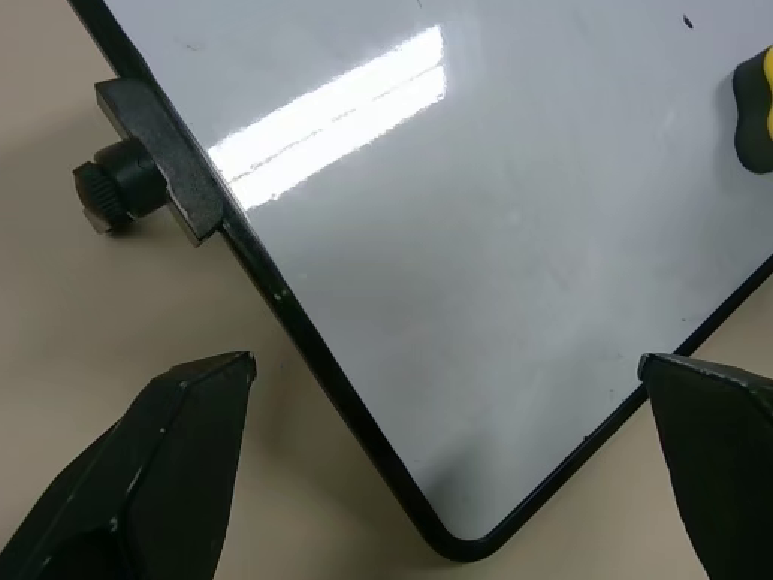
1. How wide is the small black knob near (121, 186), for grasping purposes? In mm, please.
13
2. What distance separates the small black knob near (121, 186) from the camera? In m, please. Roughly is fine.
0.10
